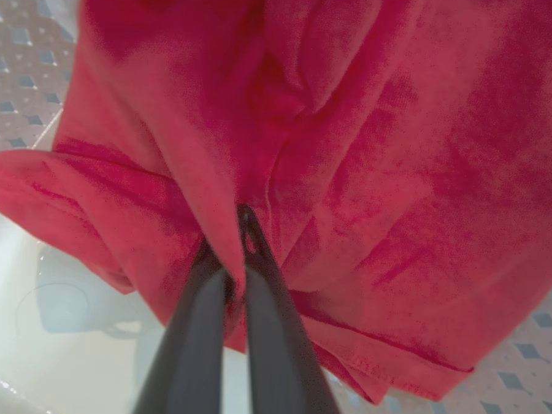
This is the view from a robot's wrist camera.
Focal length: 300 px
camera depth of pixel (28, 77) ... 0.11 m
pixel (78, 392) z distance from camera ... 0.16 m
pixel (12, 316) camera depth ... 0.15 m
